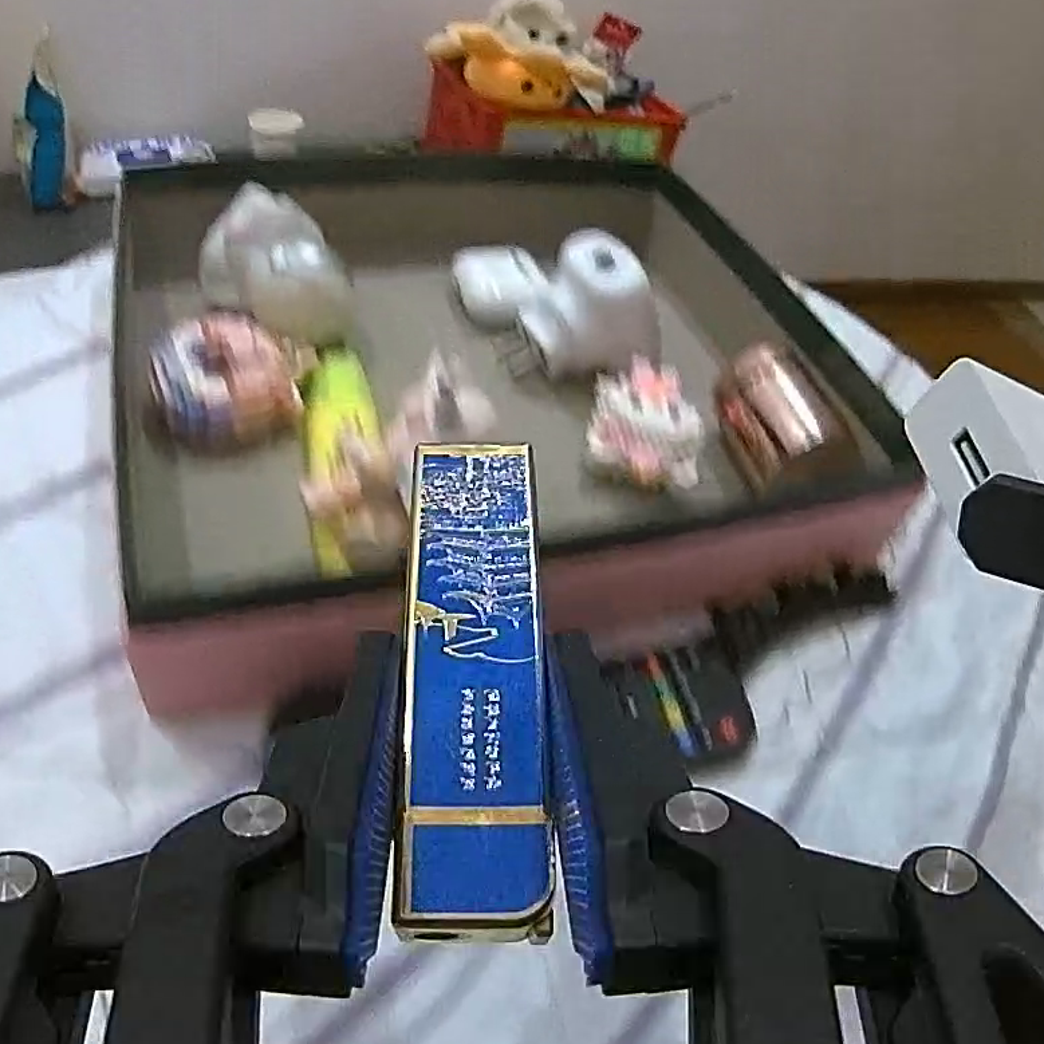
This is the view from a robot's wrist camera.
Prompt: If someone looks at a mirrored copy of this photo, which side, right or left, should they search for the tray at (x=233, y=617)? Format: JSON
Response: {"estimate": "right"}

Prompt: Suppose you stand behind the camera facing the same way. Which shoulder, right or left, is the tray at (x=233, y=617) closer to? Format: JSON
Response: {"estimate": "left"}

